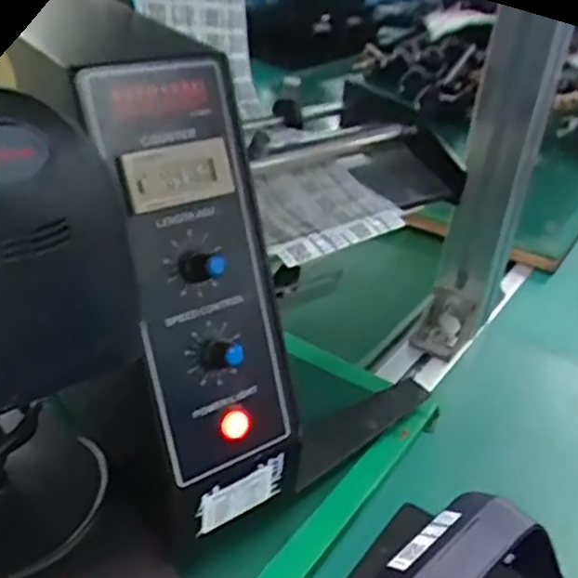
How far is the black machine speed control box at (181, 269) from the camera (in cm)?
30.5
